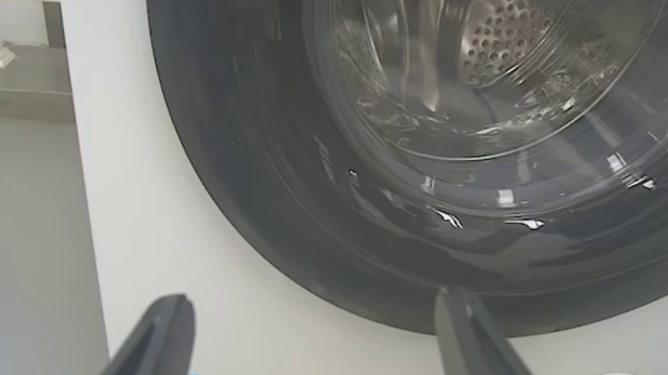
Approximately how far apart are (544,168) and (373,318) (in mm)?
176

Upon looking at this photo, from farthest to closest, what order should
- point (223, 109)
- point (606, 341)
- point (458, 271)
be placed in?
point (606, 341) > point (458, 271) > point (223, 109)

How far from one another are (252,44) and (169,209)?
0.138 m

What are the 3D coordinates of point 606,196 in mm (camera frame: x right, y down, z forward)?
(202, 8, 456)

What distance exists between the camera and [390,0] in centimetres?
41.6

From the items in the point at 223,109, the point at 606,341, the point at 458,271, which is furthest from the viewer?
the point at 606,341

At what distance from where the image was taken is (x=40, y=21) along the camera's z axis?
1.095 m

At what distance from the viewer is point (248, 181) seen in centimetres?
39.1

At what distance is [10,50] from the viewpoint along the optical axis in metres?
1.114

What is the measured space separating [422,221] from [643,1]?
0.219 metres

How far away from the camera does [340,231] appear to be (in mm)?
423

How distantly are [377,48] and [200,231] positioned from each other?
17.9 cm

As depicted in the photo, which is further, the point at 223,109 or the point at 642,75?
the point at 642,75

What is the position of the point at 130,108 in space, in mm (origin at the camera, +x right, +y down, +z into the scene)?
(-127, -49, 386)

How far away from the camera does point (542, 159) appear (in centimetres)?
47.9

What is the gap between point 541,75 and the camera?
466mm

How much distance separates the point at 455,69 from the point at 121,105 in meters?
0.236

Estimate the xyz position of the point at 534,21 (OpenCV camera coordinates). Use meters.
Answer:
(0.145, -0.119, 0.444)

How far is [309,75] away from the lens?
1.274ft

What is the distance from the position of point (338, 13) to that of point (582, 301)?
280 mm

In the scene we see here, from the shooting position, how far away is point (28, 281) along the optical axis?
2.502 feet

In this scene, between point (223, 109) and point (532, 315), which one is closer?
point (223, 109)
